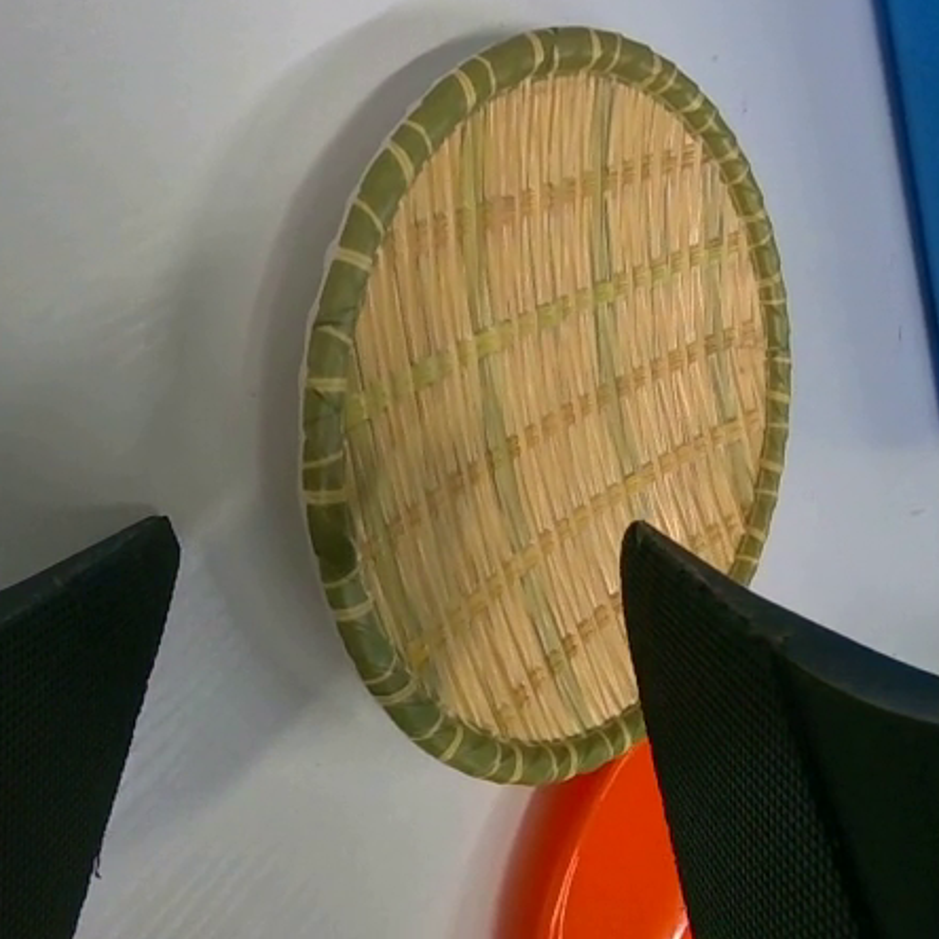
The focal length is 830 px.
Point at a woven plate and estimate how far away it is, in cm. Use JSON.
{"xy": [548, 360], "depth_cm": 20.3}
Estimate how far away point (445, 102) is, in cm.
15.6
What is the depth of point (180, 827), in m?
0.16
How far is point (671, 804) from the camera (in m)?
0.12
